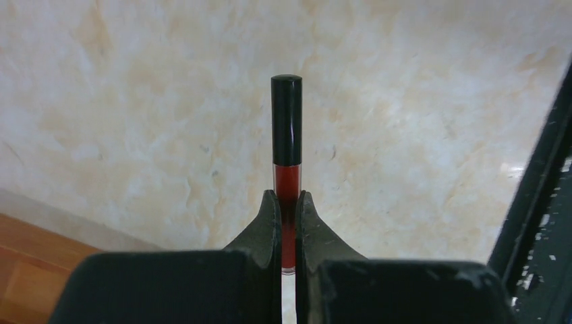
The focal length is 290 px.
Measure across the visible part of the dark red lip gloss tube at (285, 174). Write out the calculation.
Actual span ≈ 1.2 cm
Edge pixels: (274, 174), (300, 174)
Span in the image = 300 − 274 = 26 px
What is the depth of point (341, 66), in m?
0.291
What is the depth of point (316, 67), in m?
0.289
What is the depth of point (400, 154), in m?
0.294
